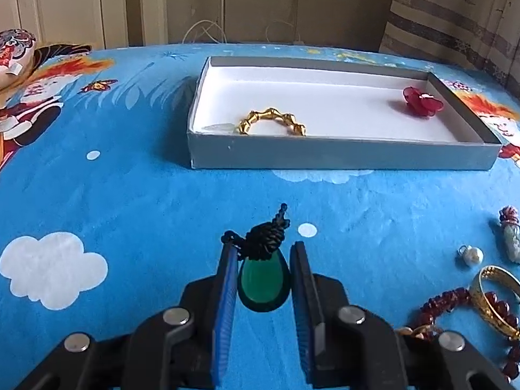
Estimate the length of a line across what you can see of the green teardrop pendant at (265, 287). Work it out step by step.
True size ≈ 1.8 cm
Opposite edges: (257, 260), (272, 310)
Apparent size = √((272 - 257)² + (310 - 260)²) = 52 px
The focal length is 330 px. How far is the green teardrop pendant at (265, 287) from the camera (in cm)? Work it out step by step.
Depth = focal length × true size / apparent size = 330 × 1.8 / 52 = 11.4 cm
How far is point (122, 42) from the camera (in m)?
0.904
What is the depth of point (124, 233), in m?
0.205
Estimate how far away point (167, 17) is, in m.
0.900
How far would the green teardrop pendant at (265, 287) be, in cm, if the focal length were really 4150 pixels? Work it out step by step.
Depth = focal length × true size / apparent size = 4150 × 1.8 / 52 = 143.7 cm
